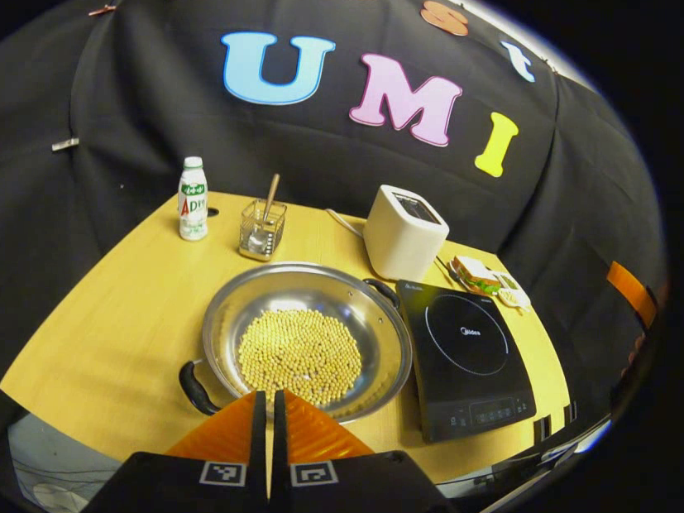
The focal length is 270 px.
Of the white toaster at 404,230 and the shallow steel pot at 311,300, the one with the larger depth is the white toaster.
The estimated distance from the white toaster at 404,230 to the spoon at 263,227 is twenty-eight centimetres.
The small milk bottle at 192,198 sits forty-six centimetres from the camera.
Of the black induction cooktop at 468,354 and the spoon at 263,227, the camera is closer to the black induction cooktop.
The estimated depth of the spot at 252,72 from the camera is fifty-six centimetres.
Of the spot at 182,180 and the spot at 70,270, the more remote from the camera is the spot at 70,270.
